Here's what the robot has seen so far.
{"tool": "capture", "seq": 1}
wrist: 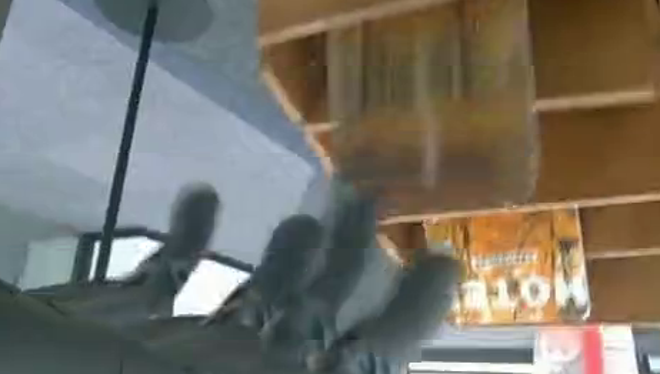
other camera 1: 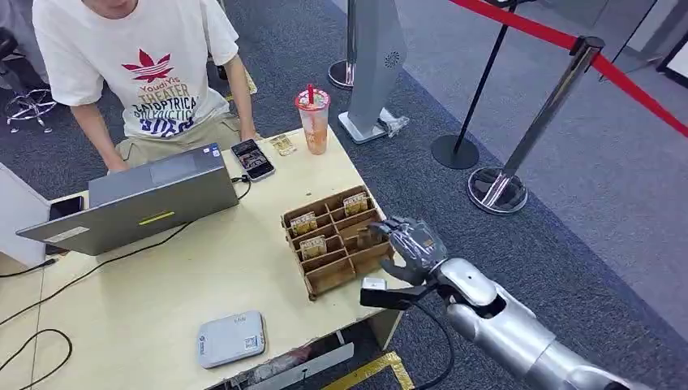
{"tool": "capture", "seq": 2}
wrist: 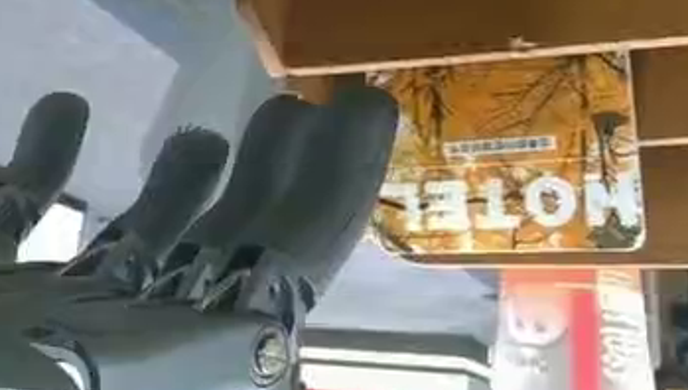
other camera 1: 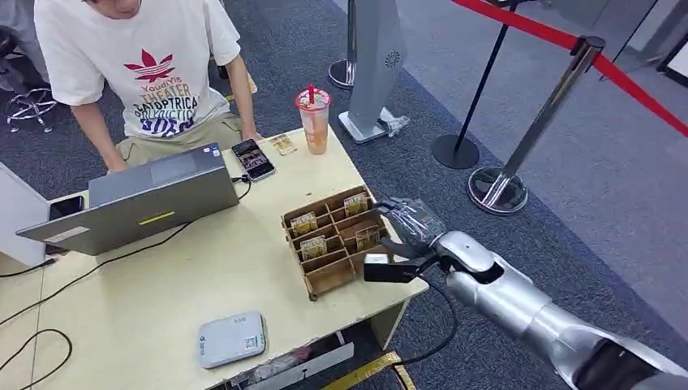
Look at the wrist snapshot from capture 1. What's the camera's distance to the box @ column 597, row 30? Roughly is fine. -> roughly 16 centimetres
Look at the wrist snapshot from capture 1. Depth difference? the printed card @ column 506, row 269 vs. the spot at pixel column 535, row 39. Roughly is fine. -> roughly 5 centimetres
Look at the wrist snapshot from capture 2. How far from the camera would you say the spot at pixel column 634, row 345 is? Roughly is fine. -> roughly 45 centimetres
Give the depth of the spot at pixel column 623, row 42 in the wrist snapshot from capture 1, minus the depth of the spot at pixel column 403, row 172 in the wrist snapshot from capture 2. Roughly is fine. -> -3 centimetres
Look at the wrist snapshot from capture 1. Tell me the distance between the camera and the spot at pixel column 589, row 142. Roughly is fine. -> roughly 19 centimetres
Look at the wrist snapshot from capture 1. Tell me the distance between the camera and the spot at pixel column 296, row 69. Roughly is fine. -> roughly 19 centimetres
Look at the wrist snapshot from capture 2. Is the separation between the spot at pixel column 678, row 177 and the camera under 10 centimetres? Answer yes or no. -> no
